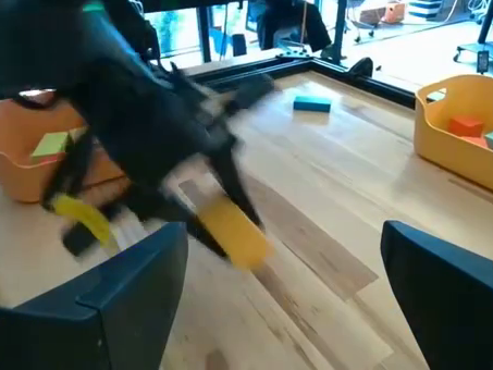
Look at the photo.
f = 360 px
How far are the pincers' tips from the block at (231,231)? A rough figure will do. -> 158 mm
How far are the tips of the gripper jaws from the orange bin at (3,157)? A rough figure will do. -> 353 mm
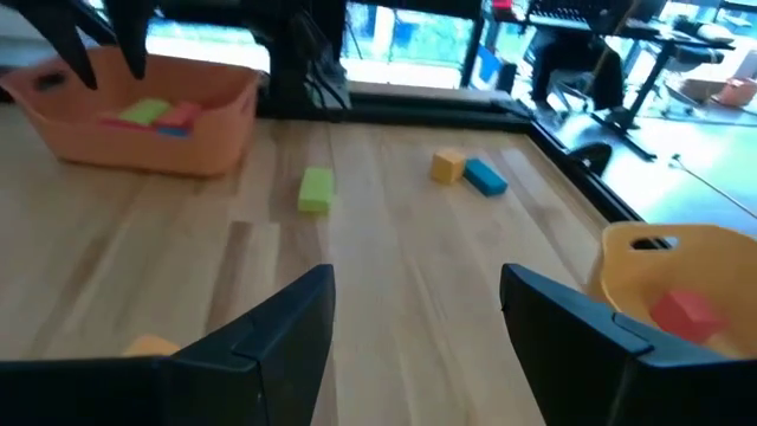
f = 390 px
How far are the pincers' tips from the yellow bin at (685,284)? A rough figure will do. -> 324 mm
